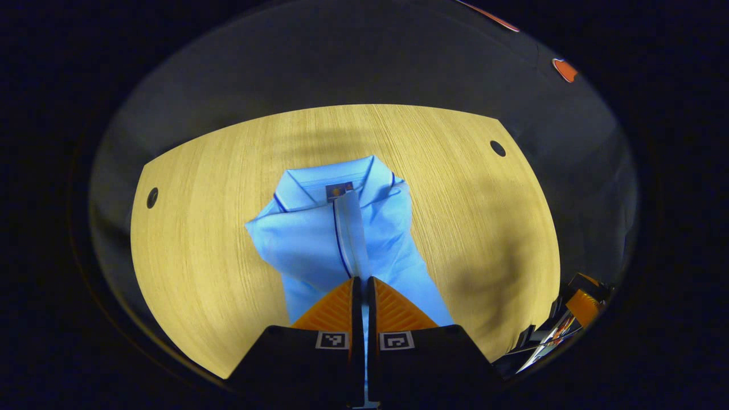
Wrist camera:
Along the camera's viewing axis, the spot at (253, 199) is 23.8 centimetres out.
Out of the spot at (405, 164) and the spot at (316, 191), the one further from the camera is the spot at (405, 164).
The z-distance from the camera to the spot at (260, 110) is 28.5 centimetres.
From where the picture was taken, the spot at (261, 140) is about 27.4 centimetres away.
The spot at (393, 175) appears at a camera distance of 25.7 centimetres.
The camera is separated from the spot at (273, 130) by 28.4 centimetres.
